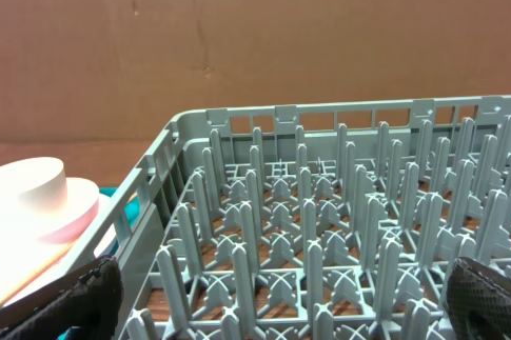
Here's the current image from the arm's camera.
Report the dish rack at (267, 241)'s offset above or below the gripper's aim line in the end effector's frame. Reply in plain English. The gripper's vertical error to the dish rack at (267, 241), expressed in its own frame, is 17cm down.
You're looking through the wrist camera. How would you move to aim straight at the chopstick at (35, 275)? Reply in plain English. The horizontal and vertical correction to target the chopstick at (35, 275) is 22cm to the left and 16cm down.
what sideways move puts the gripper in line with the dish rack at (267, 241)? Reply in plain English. Seen from the wrist camera, the dish rack is offset from the fingertips by 2cm to the left.
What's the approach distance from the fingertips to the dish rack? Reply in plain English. Ignoring sideways offset, the dish rack is ahead of the fingertips along the tool axis by 21cm.
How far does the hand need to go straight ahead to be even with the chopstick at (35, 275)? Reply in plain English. Moving straight along its axis, the tool tip reaches the level of the chopstick at (35, 275) after 16cm.
